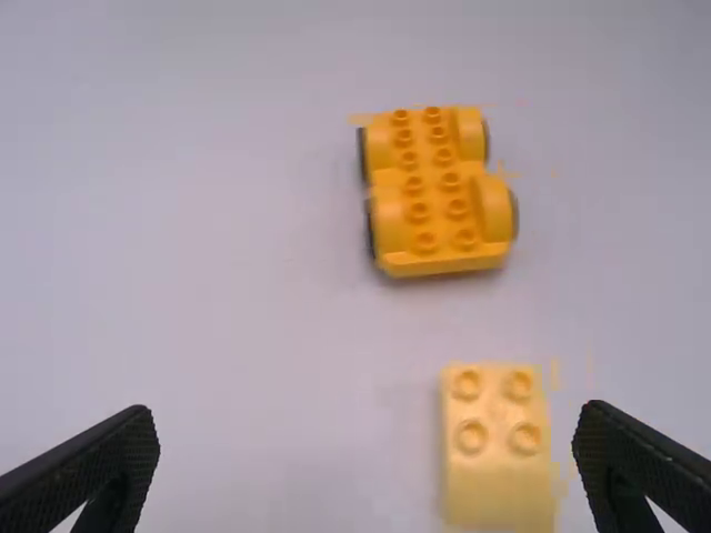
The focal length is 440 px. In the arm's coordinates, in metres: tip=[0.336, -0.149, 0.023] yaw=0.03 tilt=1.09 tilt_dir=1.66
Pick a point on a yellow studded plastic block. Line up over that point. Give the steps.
Yellow studded plastic block: pixel (500, 472)
Where the gripper would land: (390, 481)
Offset right in the picture ≈ 0.033 m
Offset up in the picture ≈ -0.002 m
Picture right, in the arm's axes = (cos(yaw), sin(yaw)) = (cos(0.03), sin(0.03)) = (1.000, 0.030)
Picture up, in the arm's axes = (-sin(yaw), cos(yaw)) = (-0.030, 1.000)
Move = offset right × picture right + offset up × picture up = 0.033 × (1.000, 0.030) + (-0.002) × (-0.030, 1.000) = (0.033, -0.001) m
New position = tip + move = (0.336, -0.149) + (0.033, -0.001) = (0.369, -0.150) m
Length of the move = √(0.033² + (-0.001)²) = 0.033 m
Lined up before the move (within 0.02 m)? 0.033 ≥ 0.02, so no
